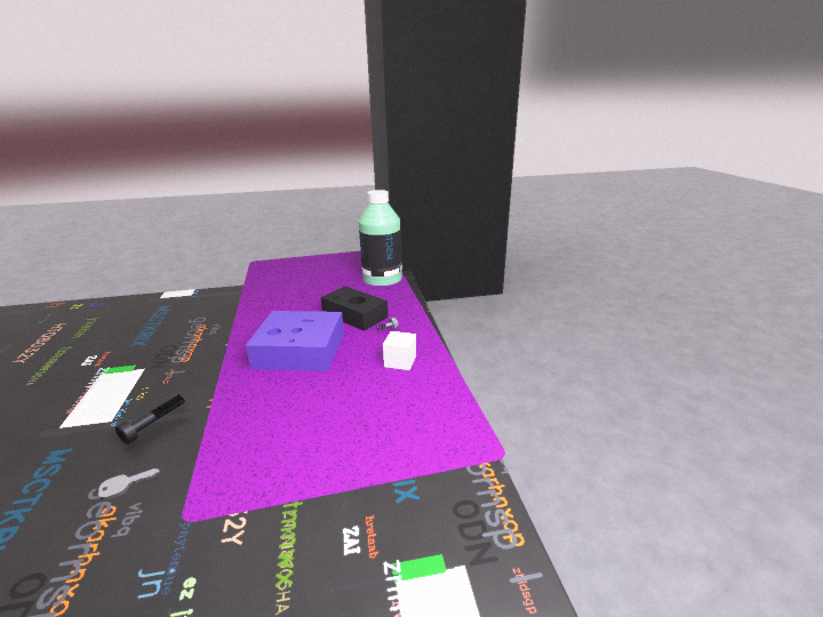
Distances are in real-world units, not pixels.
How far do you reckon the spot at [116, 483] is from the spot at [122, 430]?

4.9 cm

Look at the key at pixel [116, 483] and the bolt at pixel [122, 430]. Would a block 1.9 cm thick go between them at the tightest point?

yes

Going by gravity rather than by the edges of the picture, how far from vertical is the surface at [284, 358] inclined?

0°

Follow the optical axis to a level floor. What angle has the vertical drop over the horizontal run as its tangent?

27°

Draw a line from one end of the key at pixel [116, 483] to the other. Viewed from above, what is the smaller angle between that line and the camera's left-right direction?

29°

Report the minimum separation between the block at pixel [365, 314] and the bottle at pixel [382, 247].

6.5 cm

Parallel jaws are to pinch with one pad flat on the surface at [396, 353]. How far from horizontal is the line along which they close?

0°

